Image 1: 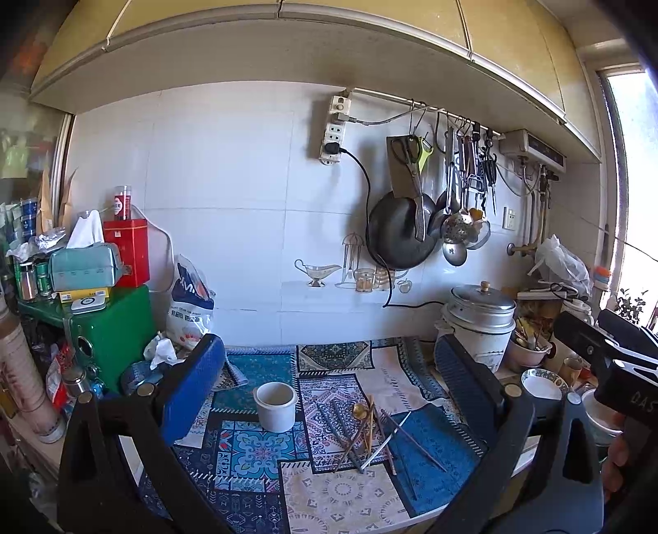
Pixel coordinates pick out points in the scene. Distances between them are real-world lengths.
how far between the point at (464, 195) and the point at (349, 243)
Straight line: 37.7 centimetres.
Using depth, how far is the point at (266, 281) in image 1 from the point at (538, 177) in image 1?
roughly 109.1 centimetres
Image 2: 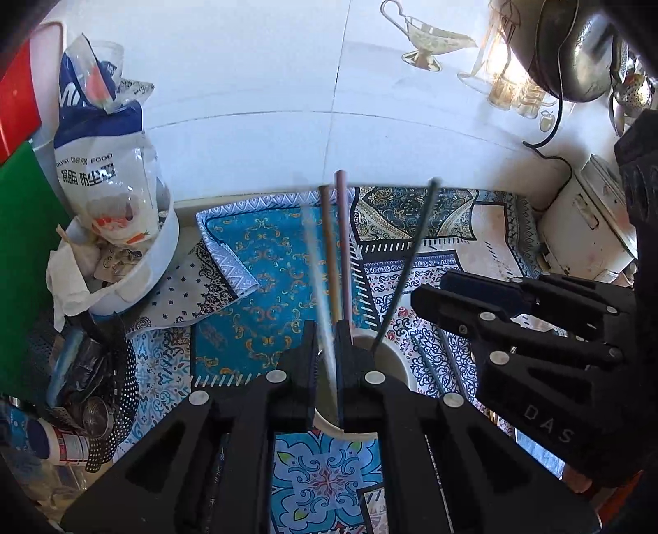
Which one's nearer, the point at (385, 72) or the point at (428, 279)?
The point at (385, 72) is nearer.
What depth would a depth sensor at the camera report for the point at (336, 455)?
The point at (336, 455) sits about 21.1 centimetres away.
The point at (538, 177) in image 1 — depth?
Close to 70.5 centimetres.
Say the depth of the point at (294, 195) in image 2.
Somewhere near 34.7 centimetres.
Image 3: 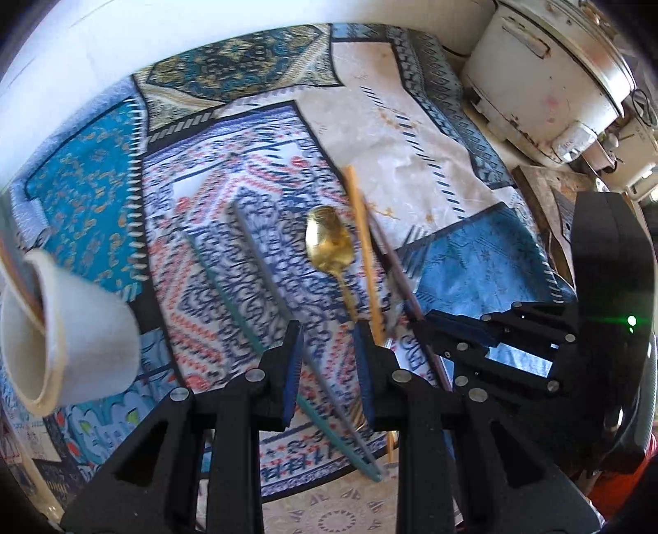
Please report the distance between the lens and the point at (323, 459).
About 14.0 centimetres from the camera.
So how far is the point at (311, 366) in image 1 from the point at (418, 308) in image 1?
40.1 centimetres or so.
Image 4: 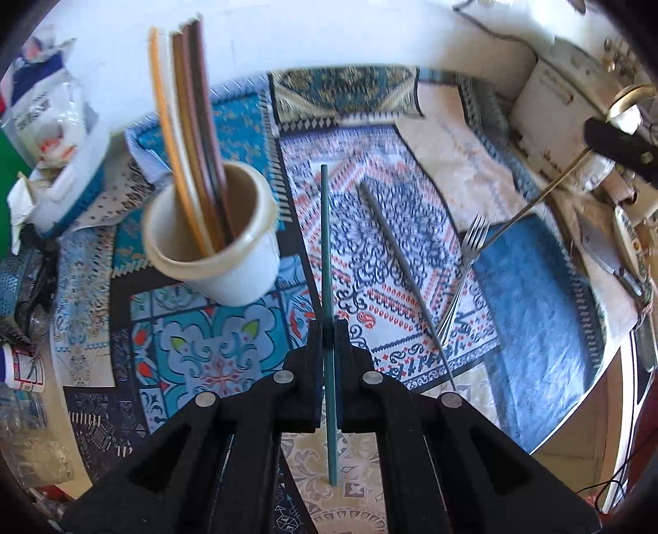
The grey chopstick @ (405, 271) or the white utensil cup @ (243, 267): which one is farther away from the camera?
The grey chopstick is deeper.
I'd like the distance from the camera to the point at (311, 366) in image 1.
Somewhere near 74.6 centimetres.
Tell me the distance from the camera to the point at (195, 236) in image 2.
Estimated at 33.5 centimetres.
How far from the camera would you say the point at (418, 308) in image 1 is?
Approximately 81.5 centimetres.
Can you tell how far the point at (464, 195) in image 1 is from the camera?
64.8 centimetres or so.
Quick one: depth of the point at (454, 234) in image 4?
It's 25.9 centimetres away.
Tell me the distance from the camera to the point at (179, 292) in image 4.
It's roughly 21.3 centimetres from the lens.
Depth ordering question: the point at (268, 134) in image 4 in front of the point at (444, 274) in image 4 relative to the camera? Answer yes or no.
No
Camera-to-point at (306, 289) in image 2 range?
Around 32.2 centimetres.
